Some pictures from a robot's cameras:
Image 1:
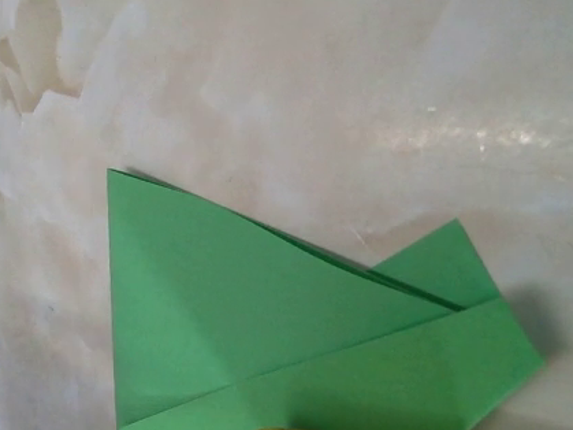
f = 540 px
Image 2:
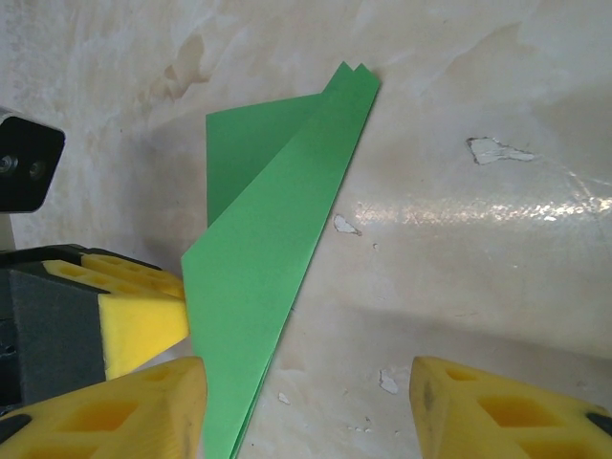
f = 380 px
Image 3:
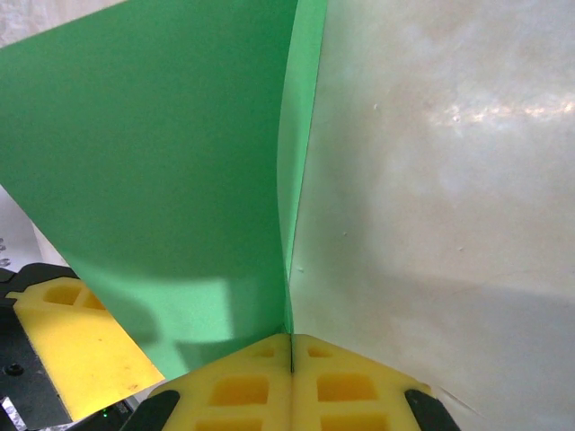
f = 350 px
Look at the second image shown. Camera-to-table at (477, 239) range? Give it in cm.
Looks like 10.2 cm.

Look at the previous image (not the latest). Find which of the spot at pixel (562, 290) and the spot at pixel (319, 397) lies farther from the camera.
I think the spot at pixel (319, 397).

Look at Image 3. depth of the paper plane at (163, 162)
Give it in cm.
9.8 cm from the camera.

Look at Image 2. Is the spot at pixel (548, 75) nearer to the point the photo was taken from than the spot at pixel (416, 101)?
yep

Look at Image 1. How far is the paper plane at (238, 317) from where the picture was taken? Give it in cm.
Close to 9.4 cm.

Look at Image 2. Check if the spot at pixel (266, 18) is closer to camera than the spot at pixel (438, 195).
nope

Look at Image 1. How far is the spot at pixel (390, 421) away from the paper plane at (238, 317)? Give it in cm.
~3.2 cm

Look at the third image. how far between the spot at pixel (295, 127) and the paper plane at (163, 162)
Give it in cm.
Approximately 3.8 cm.

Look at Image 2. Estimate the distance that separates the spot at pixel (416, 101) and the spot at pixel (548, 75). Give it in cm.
I get 3.4 cm.

